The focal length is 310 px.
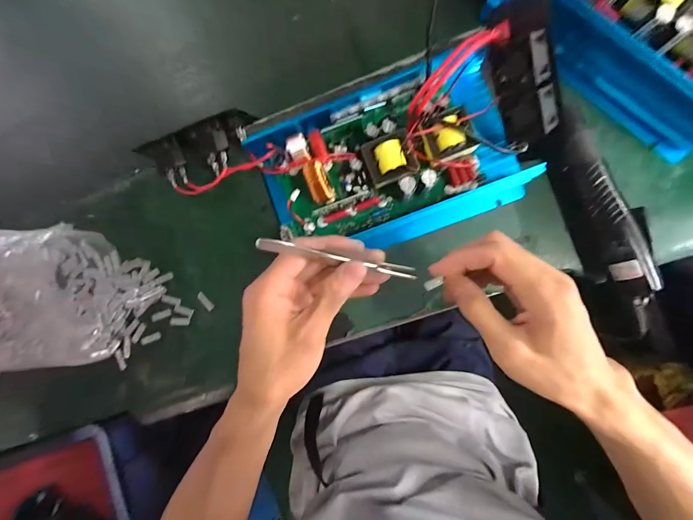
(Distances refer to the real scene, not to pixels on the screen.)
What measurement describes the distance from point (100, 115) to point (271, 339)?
1.592m

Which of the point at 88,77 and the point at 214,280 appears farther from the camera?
the point at 88,77

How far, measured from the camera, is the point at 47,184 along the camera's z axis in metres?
1.047

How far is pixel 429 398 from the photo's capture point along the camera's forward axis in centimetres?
40.8

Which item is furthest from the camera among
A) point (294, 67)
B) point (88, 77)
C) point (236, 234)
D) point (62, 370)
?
point (88, 77)

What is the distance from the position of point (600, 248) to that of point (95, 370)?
0.710m

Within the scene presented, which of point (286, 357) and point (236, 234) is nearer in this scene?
point (286, 357)

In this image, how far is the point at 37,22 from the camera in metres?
1.055

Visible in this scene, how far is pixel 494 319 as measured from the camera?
0.672ft

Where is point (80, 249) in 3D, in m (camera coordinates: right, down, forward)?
(-0.348, -0.014, 0.400)

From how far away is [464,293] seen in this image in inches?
8.66

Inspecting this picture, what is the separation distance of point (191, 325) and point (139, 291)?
0.261 feet

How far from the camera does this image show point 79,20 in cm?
116.0

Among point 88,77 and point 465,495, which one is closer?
point 465,495

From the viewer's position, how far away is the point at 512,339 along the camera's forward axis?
197 millimetres

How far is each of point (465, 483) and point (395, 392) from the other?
0.124m

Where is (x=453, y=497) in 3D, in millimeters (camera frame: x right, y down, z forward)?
(106, 236, 305)

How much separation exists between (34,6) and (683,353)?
7.359 ft

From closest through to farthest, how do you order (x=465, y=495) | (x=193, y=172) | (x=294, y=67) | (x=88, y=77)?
(x=465, y=495) → (x=193, y=172) → (x=294, y=67) → (x=88, y=77)

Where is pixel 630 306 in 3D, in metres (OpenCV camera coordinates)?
(0.280, 0.046, 0.302)

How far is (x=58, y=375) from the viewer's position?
1.482 feet

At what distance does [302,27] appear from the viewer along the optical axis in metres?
0.959

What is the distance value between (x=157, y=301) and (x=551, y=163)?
483 millimetres
